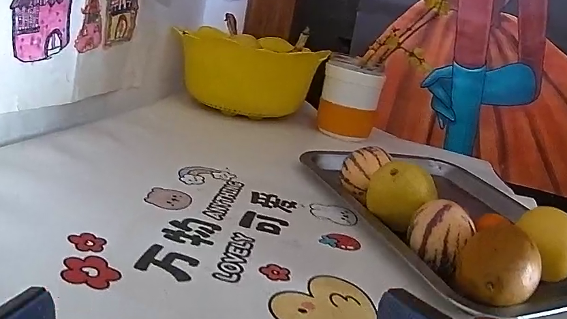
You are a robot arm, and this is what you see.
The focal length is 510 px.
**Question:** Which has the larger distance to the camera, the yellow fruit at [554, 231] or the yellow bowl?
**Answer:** It would be the yellow bowl.

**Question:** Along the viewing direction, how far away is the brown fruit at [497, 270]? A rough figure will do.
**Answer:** About 25 cm.

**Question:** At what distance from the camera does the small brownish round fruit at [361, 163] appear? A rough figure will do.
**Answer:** Approximately 41 cm.

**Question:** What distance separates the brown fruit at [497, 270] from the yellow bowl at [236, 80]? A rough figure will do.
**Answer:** That's roughly 42 cm.

